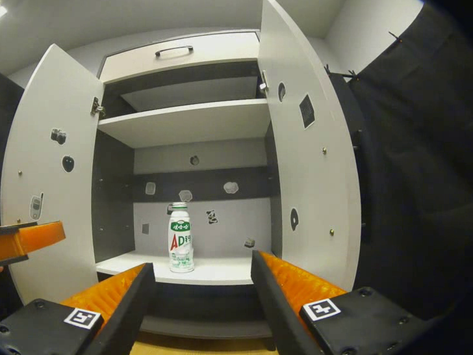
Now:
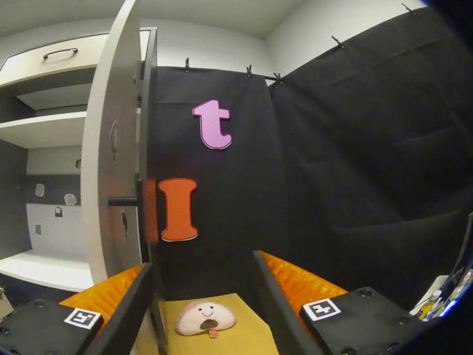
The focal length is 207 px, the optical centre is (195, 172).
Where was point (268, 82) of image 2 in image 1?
[346, 79]
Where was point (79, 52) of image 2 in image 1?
[194, 50]
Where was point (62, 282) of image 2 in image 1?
[187, 277]
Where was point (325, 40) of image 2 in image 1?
[383, 36]
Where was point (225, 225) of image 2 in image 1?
hidden
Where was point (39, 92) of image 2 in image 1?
[147, 90]
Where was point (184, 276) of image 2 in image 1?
hidden
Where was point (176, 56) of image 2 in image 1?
hidden
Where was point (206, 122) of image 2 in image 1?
hidden
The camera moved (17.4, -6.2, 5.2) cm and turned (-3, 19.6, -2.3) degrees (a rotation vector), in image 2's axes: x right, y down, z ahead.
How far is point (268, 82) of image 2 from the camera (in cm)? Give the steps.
In image 1: (346, 79)
Lens distortion: too large to triangulate
Depth by eye ≈ 117.8 cm
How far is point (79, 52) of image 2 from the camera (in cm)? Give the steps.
In image 1: (194, 50)
Lens distortion: too large to triangulate
Depth by eye ≈ 42.2 cm
